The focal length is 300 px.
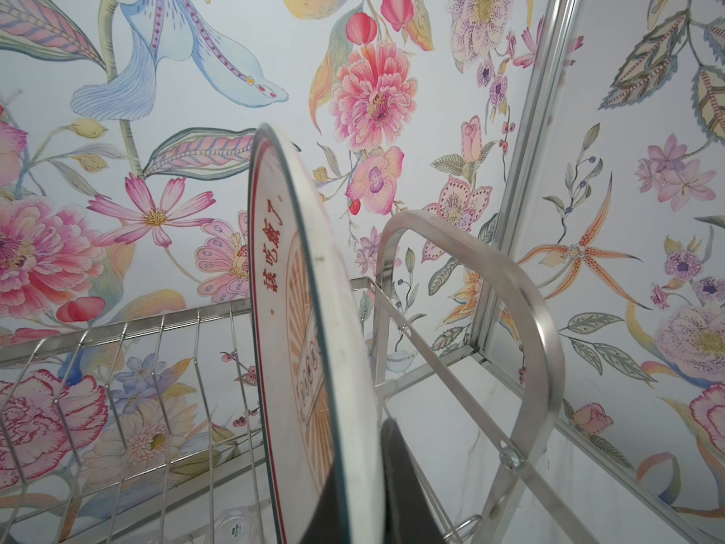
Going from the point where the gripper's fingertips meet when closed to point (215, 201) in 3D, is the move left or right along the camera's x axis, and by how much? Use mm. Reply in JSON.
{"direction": "left", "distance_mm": 172}

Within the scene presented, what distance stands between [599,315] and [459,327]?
27.8 centimetres

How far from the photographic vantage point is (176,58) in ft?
0.95

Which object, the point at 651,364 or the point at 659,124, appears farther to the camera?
the point at 651,364

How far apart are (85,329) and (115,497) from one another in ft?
0.80

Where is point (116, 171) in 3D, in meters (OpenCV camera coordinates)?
(-0.239, -0.092, 0.304)

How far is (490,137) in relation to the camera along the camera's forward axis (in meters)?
0.52

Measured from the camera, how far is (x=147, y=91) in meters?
0.29

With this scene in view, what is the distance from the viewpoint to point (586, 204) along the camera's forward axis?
50.0cm

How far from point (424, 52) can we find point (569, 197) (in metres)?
0.34

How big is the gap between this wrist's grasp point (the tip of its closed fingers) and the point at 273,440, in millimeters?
139

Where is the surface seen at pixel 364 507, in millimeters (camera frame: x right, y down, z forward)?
(0, 44, 62)

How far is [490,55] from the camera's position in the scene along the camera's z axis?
455 mm

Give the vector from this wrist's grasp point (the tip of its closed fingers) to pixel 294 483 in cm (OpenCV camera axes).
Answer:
(-4.1, 6.5, 8.5)

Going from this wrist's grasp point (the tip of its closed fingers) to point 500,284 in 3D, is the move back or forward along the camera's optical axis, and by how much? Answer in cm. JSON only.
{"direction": "forward", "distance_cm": 5.4}

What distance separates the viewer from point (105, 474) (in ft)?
1.36

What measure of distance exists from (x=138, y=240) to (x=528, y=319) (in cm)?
37.8

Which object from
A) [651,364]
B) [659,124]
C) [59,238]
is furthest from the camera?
[651,364]

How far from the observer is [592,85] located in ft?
1.51

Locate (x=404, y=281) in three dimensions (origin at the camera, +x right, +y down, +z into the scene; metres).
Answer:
(0.081, 0.016, 0.577)

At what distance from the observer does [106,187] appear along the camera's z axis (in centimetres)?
30.5

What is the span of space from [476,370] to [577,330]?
206mm

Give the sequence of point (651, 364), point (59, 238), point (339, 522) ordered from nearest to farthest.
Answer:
1. point (339, 522)
2. point (59, 238)
3. point (651, 364)

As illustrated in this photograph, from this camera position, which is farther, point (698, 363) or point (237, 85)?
point (698, 363)

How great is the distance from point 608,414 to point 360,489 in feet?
2.21

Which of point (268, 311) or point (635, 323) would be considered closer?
point (268, 311)

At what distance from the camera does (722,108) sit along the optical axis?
0.35m
